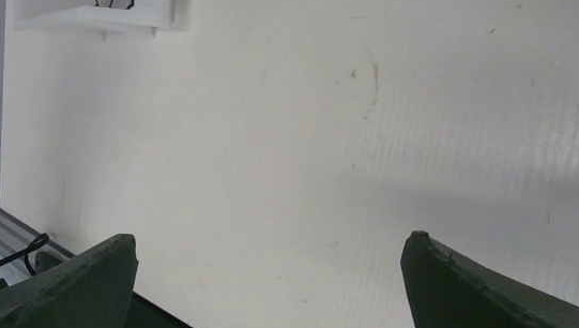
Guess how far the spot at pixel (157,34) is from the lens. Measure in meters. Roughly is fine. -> 0.43
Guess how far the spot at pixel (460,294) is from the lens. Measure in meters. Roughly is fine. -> 0.10
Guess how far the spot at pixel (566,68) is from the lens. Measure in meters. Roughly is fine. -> 0.23
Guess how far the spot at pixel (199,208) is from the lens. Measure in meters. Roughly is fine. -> 0.40
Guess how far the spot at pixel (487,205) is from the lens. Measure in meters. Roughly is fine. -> 0.26
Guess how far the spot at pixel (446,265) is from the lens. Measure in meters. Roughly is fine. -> 0.11
